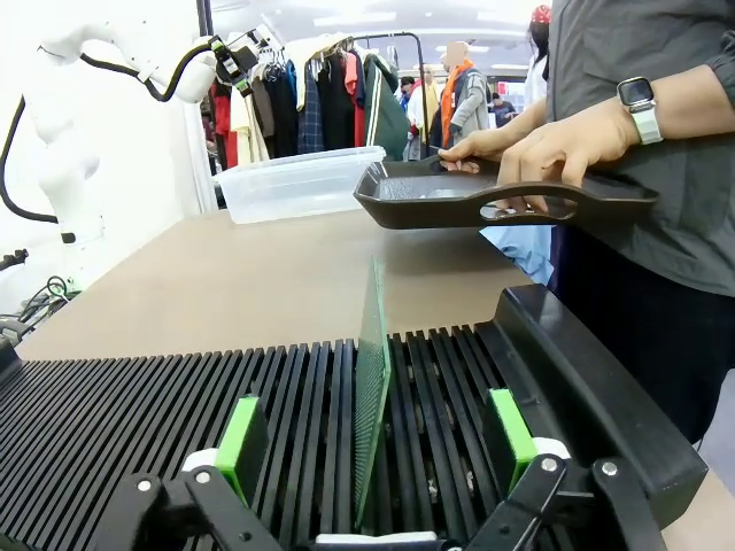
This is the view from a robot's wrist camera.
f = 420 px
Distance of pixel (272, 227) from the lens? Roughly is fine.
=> about 72 centimeters
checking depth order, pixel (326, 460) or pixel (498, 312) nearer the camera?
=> pixel (326, 460)
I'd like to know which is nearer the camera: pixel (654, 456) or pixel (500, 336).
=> pixel (654, 456)
